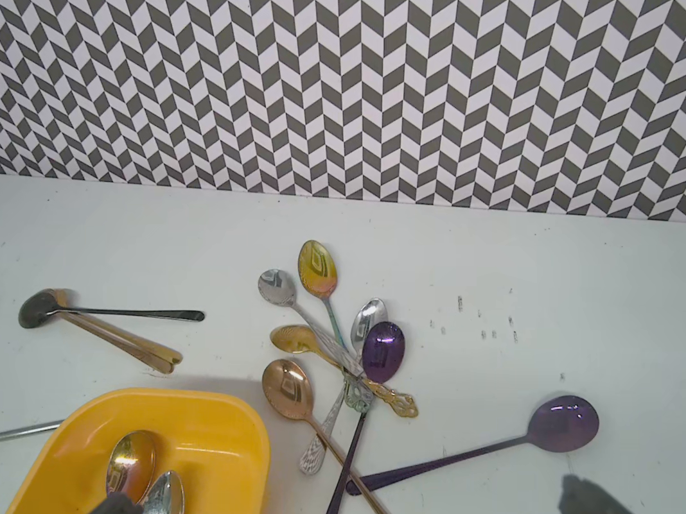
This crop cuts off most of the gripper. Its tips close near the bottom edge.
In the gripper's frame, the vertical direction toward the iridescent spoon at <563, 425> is down.
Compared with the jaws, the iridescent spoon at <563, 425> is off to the right.
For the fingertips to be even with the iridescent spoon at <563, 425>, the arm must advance 0.200 meters.
